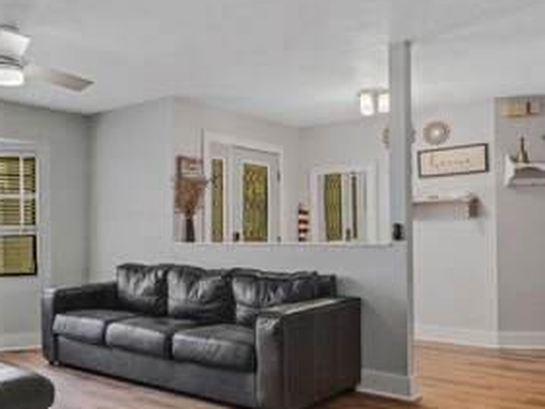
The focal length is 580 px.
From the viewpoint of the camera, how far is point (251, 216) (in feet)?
22.3

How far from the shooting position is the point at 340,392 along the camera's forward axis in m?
4.15

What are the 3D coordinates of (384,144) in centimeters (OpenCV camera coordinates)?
(120, -67, 702)

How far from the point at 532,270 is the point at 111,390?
13.8 ft

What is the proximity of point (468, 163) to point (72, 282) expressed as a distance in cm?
421

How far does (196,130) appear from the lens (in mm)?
5821

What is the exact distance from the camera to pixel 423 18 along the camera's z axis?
3802 mm

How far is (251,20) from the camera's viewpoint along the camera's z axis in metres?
3.62

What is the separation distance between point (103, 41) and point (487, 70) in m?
3.11

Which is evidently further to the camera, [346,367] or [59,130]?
[59,130]

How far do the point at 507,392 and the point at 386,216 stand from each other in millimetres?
2882

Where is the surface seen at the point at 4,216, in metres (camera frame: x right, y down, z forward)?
(-2.67, 0.11, 5.36)

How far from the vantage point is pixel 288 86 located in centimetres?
540

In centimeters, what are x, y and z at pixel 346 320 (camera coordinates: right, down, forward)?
(48, 81, 418)

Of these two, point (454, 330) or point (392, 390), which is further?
point (454, 330)

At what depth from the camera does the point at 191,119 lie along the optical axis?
5.74 meters

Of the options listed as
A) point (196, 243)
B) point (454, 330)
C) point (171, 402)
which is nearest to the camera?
point (171, 402)

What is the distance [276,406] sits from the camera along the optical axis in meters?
3.51

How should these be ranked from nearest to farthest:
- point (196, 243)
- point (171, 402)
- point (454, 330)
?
point (171, 402)
point (196, 243)
point (454, 330)

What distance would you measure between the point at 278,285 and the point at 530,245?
9.86 feet

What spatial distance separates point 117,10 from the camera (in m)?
3.25

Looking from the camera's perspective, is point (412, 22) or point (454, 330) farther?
point (454, 330)

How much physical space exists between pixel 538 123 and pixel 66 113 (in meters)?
4.62
